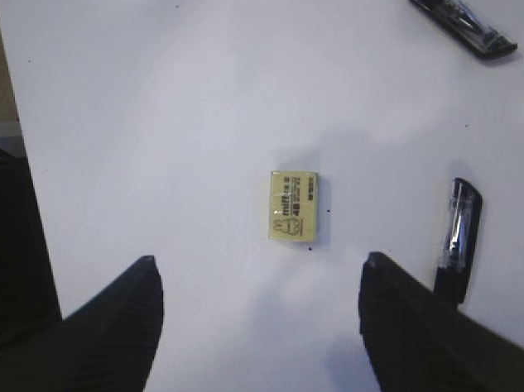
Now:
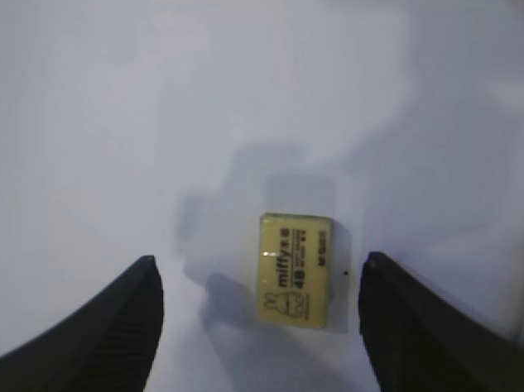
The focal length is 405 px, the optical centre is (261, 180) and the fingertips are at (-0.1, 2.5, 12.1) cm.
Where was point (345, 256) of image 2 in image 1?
[328, 199]
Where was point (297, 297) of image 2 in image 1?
[295, 221]
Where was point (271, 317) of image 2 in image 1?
[278, 235]
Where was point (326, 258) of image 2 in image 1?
[313, 195]
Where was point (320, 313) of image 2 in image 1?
[310, 231]
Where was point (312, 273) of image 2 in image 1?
[304, 205]
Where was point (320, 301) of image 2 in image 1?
[310, 223]
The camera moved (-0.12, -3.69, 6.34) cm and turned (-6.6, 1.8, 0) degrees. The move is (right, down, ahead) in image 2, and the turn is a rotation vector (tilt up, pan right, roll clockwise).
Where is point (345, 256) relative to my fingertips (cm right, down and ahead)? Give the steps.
Match in image 1: (328, 199)
Lens distortion: small
Corrected for the turn = (328, 199) rotated by (6.6, -1.8, 0) degrees = (315, 152)
Parallax in y = 152 − 256 = -104 px
Pixels from centre = 152 − 180 = -28 px
Depth = (focal length × move down − pixels from centre × move ahead) ÷ parallax = (405 × (-3.69) − (-28) × 6.34) ÷ (-104) = (-1494.45 − (-177.52)) ÷ (-104) = -1316.93 ÷ (-104) = 12.7 cm
Right of the camera = (x − centre x) × depth ÷ focal length = (345 − 261) × 12.7 ÷ 405 = 2.6 cm
Down from the camera = (y − centre y) × depth ÷ focal length = (256 − 180) × 12.7 ÷ 405 = 2.4 cm
From the fingertips = (right, down, depth) − fingertips = (2.6, 2.4, 12.7) − (-0.1, 2.5, 12.1) = (2.7, -0.1, 0.6) cm
Would closing now pinch that exact spot? maybe
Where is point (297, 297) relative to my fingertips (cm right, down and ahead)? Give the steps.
Match in image 1: (295, 221)
Lens distortion: small
Corrected for the turn = (295, 221) rotated by (6.6, -1.8, 0) degrees = (282, 174)
Parallax in y = 174 − 297 = -123 px
Pixels from centre = 174 − 180 = -6 px
Depth = (focal length × move down − pixels from centre × move ahead) ÷ parallax = (405 × (-3.69) − (-6) × 6.34) ÷ (-123) = (-1494.45 − (-38.04)) ÷ (-123) = -1456.41 ÷ (-123) = 11.8 cm
Right of the camera = (x − centre x) × depth ÷ focal length = (297 − 261) × 11.8 ÷ 405 = 1.0 cm
Down from the camera = (y − centre y) × depth ÷ focal length = (297 − 180) × 11.8 ÷ 405 = 3.4 cm
From the fingertips = (right, down, depth) − fingertips = (1.0, 3.4, 11.8) − (-0.1, 2.5, 12.1) = (1.1, 0.9, -0.3) cm
Would closing now pinch that exact spot? yes
